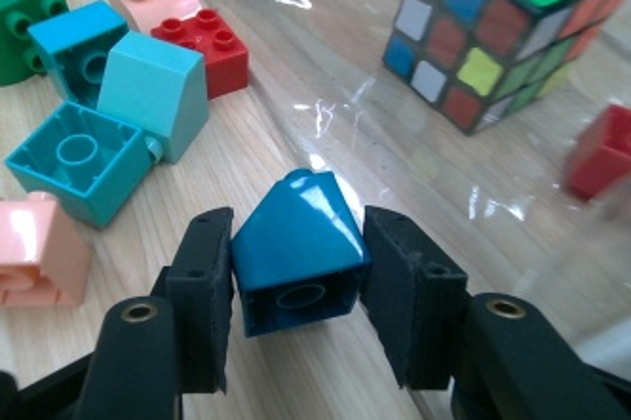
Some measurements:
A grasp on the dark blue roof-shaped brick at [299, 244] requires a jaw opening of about 2.7 cm.
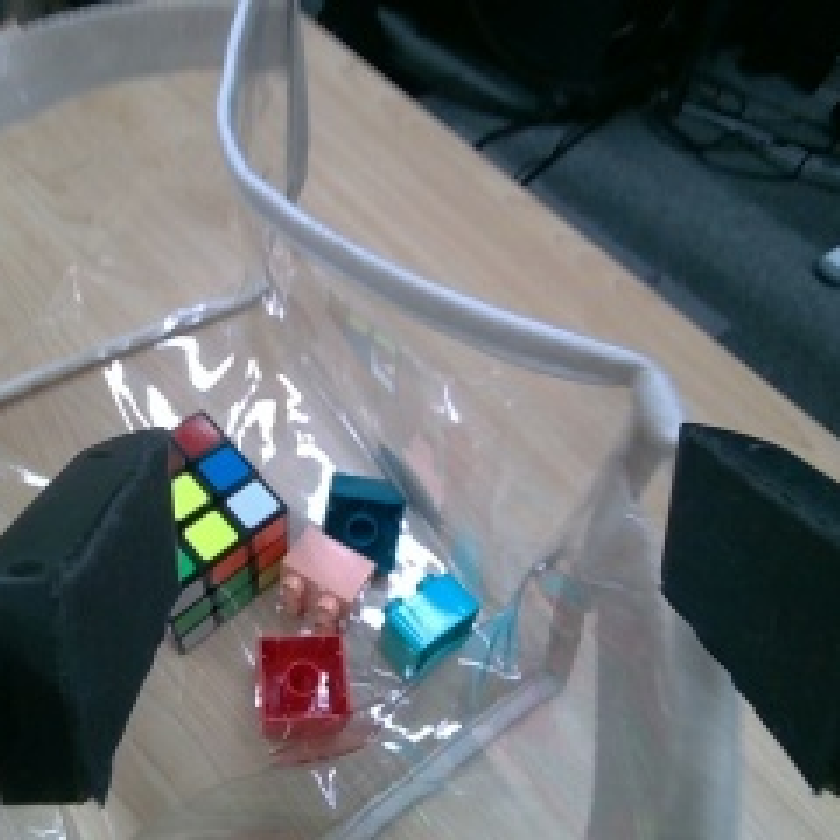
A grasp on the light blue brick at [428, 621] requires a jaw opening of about 2.6 cm.
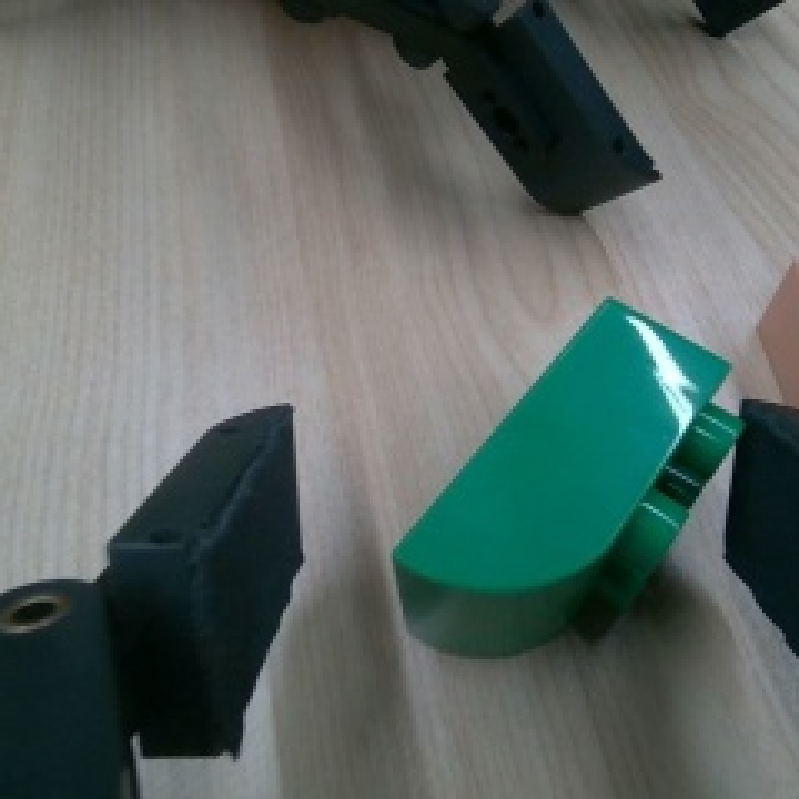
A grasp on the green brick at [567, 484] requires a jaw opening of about 2.6 cm.
